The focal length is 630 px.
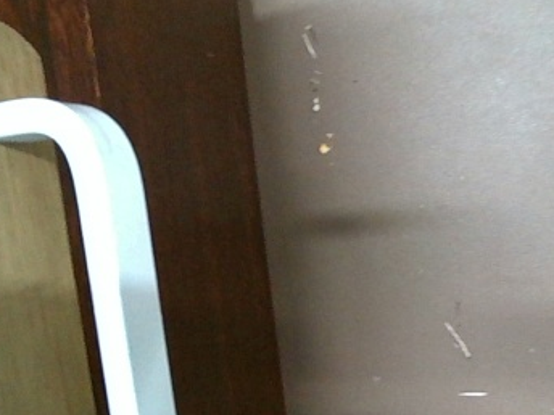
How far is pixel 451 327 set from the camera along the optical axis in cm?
25.0

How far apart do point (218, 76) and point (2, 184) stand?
4.81 inches

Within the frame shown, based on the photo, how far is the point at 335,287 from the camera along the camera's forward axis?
0.28 meters

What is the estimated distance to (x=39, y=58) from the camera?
17.7 cm

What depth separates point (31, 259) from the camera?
16.3cm

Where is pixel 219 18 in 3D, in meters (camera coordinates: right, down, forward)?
(-0.023, -0.078, 0.272)

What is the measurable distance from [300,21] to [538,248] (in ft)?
0.46

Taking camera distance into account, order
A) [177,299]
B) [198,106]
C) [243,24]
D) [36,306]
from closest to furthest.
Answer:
[36,306]
[177,299]
[198,106]
[243,24]

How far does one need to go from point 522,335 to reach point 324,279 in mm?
89

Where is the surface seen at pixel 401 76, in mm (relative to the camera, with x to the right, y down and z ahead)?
(51, -53, 254)

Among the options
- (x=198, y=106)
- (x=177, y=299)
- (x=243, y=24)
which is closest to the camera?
(x=177, y=299)

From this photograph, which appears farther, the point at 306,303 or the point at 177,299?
the point at 306,303

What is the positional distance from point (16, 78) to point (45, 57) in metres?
0.01

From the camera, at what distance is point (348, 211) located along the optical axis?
10.62 inches

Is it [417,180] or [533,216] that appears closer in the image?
[533,216]

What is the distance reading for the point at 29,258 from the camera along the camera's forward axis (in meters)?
0.16

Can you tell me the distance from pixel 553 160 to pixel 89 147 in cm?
16.6

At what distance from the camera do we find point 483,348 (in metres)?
0.24

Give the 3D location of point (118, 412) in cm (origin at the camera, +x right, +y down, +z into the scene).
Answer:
(-3.4, 4.5, 14.0)

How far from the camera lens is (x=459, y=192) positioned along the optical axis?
24.5 cm

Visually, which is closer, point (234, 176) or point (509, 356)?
point (509, 356)

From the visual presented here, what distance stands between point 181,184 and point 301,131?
71 mm

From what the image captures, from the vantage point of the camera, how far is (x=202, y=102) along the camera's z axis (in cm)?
25.0
